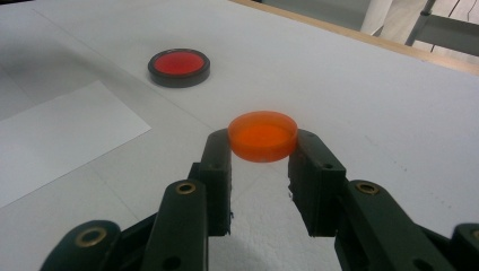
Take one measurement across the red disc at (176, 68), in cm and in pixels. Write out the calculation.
True size: about 6.6 cm
Opposite edges: (148, 68), (209, 68)
Size in pixels = 209 - 148 = 61 px
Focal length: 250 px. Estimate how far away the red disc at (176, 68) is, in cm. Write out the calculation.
Distance from the camera = focal length * true size / size in pixels = 250 * 6.6 / 61 = 27.0 cm
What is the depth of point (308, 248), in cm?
14.4
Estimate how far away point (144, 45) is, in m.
0.33
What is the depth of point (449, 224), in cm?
15.9
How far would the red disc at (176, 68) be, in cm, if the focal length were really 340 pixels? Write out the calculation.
Distance from the camera = focal length * true size / size in pixels = 340 * 6.6 / 61 = 36.8 cm
